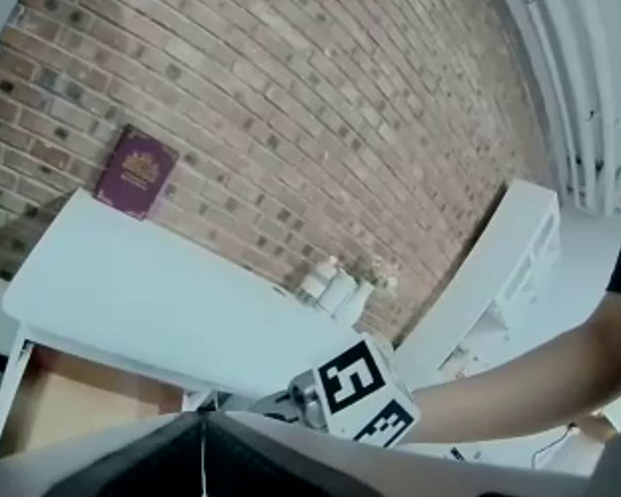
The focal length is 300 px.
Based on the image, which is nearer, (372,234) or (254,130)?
(254,130)

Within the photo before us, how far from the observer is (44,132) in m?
0.54

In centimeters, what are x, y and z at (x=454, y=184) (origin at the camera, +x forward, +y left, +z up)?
(151.4, -70.3, 30.4)

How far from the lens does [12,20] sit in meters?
0.39

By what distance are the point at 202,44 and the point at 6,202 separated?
695mm

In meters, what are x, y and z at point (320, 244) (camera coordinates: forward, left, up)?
(1.193, -0.039, 0.015)

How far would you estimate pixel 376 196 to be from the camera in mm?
1254

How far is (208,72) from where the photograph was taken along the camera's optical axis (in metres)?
0.74

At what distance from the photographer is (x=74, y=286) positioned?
314 mm

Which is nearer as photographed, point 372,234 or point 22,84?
point 22,84

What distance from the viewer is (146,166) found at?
697mm

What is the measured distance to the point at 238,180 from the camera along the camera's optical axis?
911 mm

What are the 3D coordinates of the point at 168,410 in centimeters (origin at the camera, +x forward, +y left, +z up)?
(46.9, 24.3, -30.4)

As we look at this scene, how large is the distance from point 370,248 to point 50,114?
1.25 m

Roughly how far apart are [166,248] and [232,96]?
47.1cm

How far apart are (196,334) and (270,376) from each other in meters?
0.15

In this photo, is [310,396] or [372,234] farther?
[372,234]

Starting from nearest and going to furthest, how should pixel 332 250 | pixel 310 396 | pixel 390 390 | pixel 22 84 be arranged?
pixel 390 390
pixel 310 396
pixel 22 84
pixel 332 250

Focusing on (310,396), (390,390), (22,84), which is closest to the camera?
(390,390)

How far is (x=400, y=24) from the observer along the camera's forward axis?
1018 mm

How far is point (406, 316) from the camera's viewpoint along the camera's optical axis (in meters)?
1.76

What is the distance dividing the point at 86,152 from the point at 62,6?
1.277 ft

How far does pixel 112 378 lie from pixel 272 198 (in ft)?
2.41
